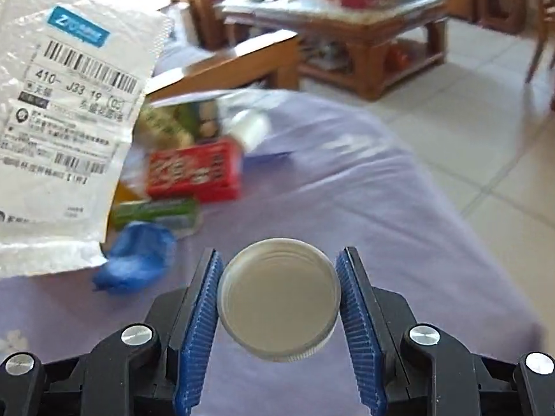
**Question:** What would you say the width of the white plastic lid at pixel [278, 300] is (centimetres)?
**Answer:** 3.3 centimetres

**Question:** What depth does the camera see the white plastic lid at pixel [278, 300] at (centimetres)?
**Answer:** 10.4 centimetres

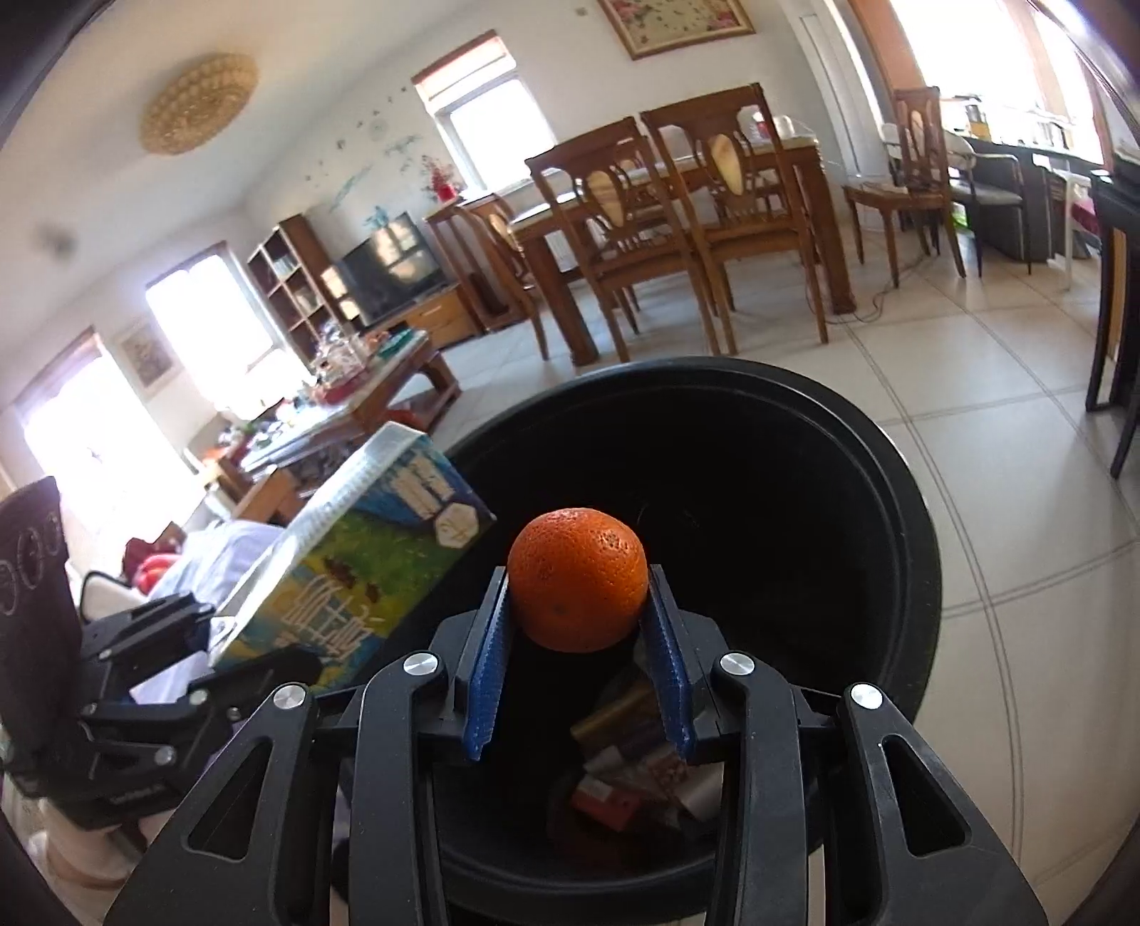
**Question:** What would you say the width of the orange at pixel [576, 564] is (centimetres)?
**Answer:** 3.6 centimetres

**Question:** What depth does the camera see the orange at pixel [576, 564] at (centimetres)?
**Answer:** 10.6 centimetres

